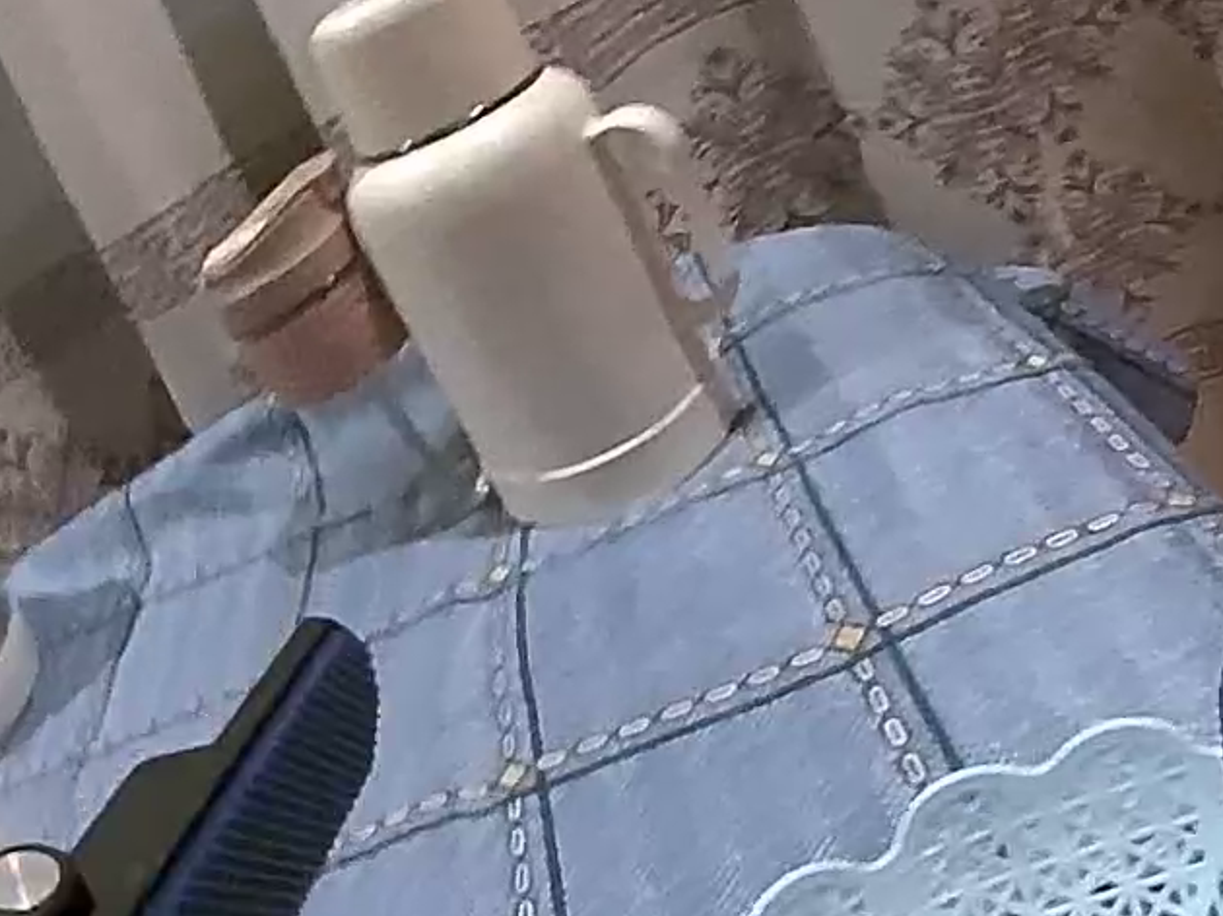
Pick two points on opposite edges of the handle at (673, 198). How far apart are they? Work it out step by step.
Physical span ≈ 10.0 cm
Opposite edges: (618, 107), (735, 299)
Apparent span = √((735 - 618)² + (299 - 107)²) = 225 px
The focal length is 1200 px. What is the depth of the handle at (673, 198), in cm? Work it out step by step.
Distance from the camera = focal length · physical span / apparent span = 1200 · 10.0 / 225 = 53.3 cm
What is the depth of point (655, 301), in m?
0.53
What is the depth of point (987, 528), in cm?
41.6
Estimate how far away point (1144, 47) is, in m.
0.78
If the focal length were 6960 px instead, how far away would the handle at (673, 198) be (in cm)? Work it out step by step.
Distance from the camera = focal length · physical span / apparent span = 6960 · 10.0 / 225 = 309.3 cm
